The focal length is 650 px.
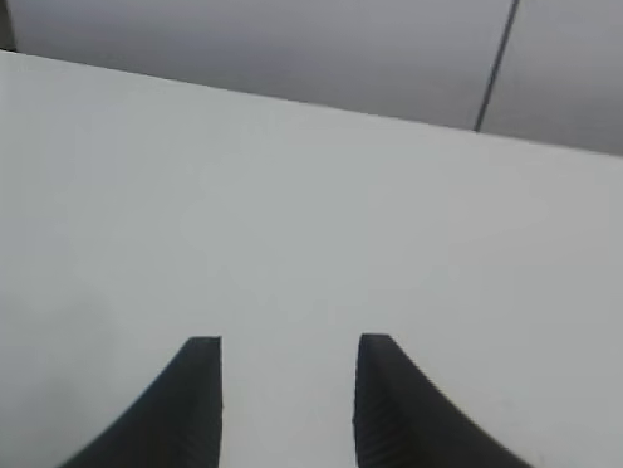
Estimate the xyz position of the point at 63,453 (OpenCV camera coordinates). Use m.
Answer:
(-0.097, 0.086, 0.255)

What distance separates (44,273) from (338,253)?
0.490ft

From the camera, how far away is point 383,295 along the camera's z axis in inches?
12.92

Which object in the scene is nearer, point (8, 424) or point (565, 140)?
point (8, 424)

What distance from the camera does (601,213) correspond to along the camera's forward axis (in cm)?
40.1

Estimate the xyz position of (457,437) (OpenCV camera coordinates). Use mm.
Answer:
(19, 26, 84)

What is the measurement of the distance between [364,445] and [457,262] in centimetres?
25.2

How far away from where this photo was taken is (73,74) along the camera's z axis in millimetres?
471

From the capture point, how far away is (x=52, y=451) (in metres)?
0.255

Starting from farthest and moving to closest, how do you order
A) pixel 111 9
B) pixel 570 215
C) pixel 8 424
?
pixel 111 9, pixel 570 215, pixel 8 424

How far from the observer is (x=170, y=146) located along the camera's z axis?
411mm

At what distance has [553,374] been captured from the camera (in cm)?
30.4

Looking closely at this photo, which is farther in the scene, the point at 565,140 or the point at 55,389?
the point at 565,140

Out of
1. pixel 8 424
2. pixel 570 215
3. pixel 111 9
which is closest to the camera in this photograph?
pixel 8 424

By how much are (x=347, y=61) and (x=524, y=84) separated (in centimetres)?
14.5

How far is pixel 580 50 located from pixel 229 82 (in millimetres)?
288

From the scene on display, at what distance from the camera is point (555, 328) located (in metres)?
0.325

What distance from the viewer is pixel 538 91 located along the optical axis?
53.3cm

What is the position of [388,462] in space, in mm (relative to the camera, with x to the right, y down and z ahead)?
(11, 33, 95)

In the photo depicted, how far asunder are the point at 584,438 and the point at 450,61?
333mm

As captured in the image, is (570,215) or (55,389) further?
(570,215)

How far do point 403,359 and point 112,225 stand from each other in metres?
0.270

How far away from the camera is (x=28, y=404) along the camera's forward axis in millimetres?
267
